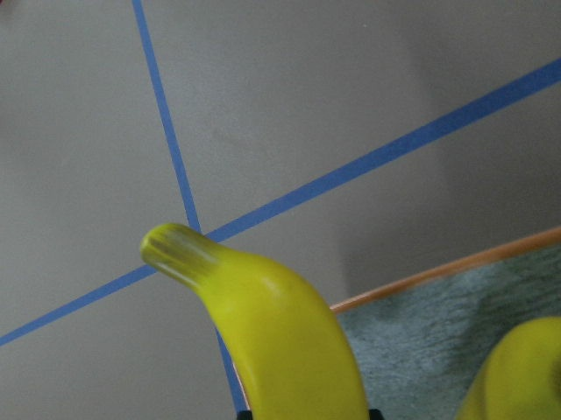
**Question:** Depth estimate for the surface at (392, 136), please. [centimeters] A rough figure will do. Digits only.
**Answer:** 22

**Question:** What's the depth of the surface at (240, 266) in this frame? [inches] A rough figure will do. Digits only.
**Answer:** 6

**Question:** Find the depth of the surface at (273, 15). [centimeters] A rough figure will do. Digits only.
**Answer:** 27

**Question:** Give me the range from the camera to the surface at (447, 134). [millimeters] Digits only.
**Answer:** 209

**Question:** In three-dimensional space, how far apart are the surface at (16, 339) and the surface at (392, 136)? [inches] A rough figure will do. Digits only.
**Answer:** 18

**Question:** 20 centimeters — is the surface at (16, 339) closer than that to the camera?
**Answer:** Nope

